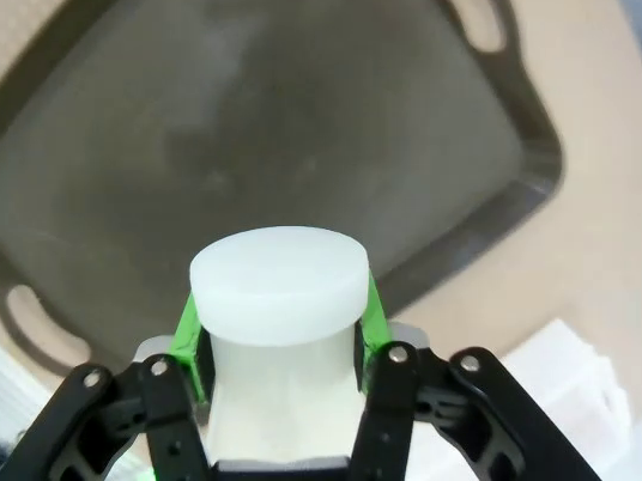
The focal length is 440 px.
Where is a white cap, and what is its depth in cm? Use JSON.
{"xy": [270, 286], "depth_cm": 11.0}
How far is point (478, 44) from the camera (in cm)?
23.9
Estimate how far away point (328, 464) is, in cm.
7.7
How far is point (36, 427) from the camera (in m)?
0.08
